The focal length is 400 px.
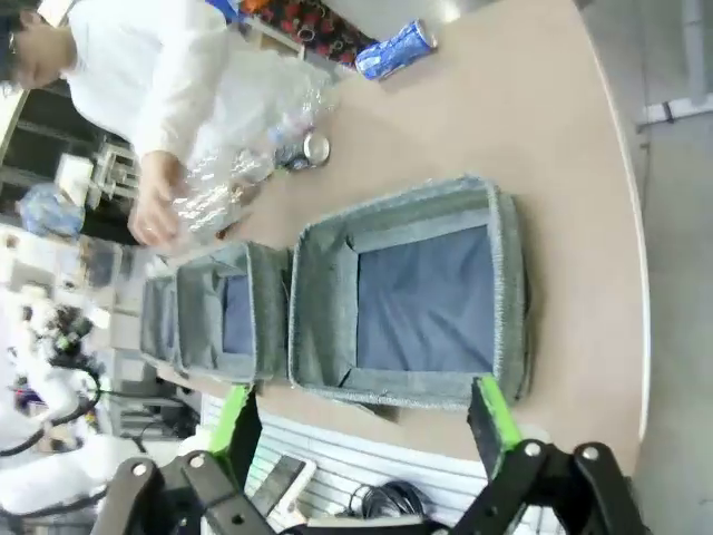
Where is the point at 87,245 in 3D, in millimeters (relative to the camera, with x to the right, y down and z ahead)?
(-3226, -356, 4039)

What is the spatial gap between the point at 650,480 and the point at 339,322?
1056 millimetres

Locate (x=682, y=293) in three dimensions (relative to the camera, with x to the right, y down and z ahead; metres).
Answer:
(0.926, 0.052, 0.872)

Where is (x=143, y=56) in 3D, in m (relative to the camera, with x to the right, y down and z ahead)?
(-0.445, -0.455, 0.662)

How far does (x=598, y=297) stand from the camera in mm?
336

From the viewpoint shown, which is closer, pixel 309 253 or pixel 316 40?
pixel 309 253

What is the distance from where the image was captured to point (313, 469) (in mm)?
748

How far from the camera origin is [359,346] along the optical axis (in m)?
0.53

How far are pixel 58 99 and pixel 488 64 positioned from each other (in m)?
6.04

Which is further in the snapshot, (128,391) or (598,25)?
(128,391)

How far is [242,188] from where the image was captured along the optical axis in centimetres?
81.7

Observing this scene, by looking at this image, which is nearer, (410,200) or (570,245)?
(570,245)

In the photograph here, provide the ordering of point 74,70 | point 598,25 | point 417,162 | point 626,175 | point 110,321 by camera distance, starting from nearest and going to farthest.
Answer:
1. point 626,175
2. point 417,162
3. point 74,70
4. point 598,25
5. point 110,321

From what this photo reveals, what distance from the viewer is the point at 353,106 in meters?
0.64

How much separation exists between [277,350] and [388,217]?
0.862ft

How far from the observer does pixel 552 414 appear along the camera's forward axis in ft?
1.14

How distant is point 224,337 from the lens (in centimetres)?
79.5

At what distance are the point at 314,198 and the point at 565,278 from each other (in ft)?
1.43

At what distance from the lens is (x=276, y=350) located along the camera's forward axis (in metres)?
0.59

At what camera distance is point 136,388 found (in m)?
2.29

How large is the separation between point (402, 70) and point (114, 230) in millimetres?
4720

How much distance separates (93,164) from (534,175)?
5.76 m

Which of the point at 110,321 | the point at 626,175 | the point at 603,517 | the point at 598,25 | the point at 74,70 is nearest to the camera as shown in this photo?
the point at 603,517
